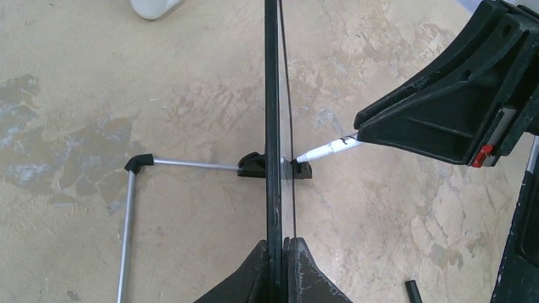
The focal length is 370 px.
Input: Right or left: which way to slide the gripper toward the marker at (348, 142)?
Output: right
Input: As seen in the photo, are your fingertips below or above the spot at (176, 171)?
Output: below
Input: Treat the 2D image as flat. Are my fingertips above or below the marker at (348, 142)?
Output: below
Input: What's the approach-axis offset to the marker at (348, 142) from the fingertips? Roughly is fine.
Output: 13 cm
